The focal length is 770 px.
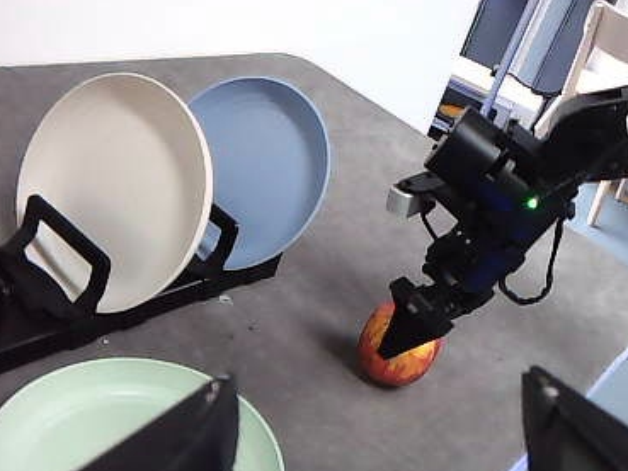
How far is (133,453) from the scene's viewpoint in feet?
0.336

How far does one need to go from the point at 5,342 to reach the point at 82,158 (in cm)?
17.9

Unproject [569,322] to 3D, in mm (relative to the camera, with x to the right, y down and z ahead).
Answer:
(313, 107, 925)

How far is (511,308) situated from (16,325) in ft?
1.778

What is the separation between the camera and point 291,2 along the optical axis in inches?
53.99

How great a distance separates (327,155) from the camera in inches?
29.14

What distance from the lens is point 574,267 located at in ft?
3.447

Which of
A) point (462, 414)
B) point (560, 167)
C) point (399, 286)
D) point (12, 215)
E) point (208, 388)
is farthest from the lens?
point (12, 215)

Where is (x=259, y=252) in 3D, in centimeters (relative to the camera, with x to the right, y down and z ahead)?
(-5.2, 1.6, 75.0)

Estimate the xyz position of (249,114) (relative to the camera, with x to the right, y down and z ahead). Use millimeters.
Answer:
(-65, -124, 798)

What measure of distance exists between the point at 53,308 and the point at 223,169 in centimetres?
22.4

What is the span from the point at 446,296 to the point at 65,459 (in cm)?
30.9

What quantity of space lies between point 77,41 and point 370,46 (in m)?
0.714

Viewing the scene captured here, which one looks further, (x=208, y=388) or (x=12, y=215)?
(x=12, y=215)

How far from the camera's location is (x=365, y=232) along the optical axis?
3.116 feet

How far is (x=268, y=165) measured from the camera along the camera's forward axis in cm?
78.2

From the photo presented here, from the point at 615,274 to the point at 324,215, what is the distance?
1.453 ft

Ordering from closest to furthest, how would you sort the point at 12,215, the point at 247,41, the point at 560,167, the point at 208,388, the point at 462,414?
the point at 208,388
the point at 560,167
the point at 462,414
the point at 12,215
the point at 247,41

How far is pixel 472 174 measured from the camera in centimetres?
57.6

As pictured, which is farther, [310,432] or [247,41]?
[247,41]

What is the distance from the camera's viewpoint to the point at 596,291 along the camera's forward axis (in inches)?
39.86

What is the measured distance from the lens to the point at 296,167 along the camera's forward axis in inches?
30.23

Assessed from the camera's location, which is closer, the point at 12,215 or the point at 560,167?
the point at 560,167
